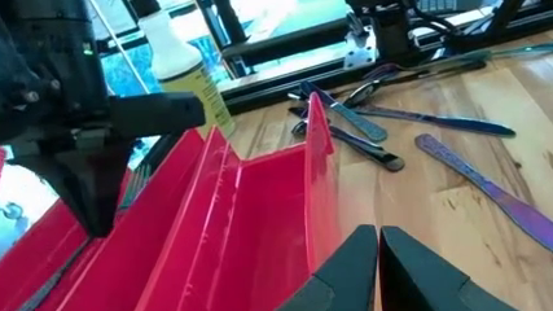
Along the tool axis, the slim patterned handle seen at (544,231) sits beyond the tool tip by 0.18m.
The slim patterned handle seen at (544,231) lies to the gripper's right.
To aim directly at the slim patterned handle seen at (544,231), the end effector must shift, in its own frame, down.
